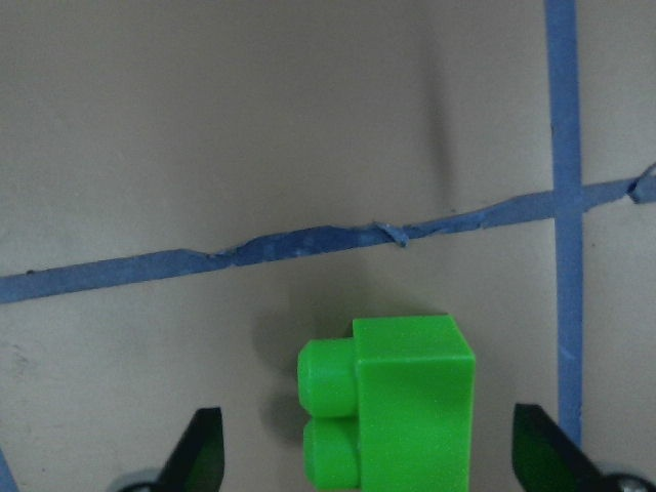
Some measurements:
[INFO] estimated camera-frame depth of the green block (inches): 6
